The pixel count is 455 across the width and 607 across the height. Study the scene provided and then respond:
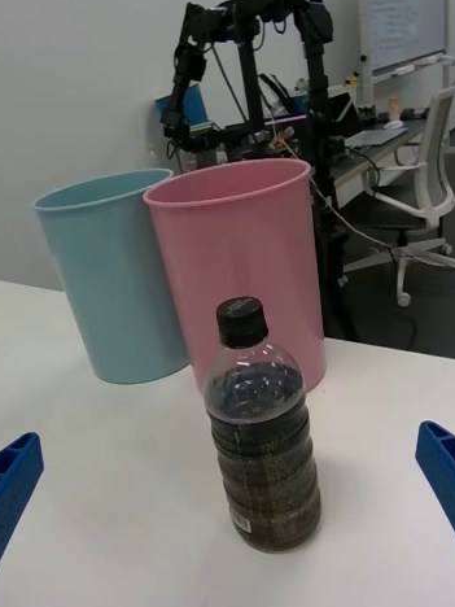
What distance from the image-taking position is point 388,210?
237.5 cm

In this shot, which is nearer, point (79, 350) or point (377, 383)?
point (377, 383)

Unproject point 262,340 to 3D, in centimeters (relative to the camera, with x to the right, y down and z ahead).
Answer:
(2.2, 2.3, 31.8)

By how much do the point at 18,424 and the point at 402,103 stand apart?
4.061m

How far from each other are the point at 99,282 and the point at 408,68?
3733 millimetres

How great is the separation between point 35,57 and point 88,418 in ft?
5.217

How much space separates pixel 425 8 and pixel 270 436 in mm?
4451

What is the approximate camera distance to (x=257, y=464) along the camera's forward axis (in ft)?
1.083

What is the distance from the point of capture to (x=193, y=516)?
0.410m

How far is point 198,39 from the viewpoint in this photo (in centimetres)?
103.1

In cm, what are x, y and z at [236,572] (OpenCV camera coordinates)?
(0.6, 18.9, 35.8)

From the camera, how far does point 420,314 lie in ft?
7.413

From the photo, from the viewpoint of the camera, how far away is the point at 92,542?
0.404 metres

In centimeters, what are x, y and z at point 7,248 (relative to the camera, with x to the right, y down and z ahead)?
(-74.5, -18.7, 171.5)

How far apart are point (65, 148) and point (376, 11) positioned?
2.335 meters

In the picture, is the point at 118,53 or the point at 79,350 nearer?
the point at 79,350

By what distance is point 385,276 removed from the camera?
2.688m

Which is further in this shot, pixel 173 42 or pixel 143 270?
pixel 173 42

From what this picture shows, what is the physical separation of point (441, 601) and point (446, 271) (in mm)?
2522

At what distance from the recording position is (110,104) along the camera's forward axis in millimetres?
1988

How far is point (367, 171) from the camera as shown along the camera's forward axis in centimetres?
228.4

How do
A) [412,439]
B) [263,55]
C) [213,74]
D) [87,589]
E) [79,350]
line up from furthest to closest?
[263,55] > [213,74] > [79,350] > [412,439] > [87,589]

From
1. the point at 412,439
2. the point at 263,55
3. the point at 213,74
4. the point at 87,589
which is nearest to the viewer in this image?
the point at 87,589
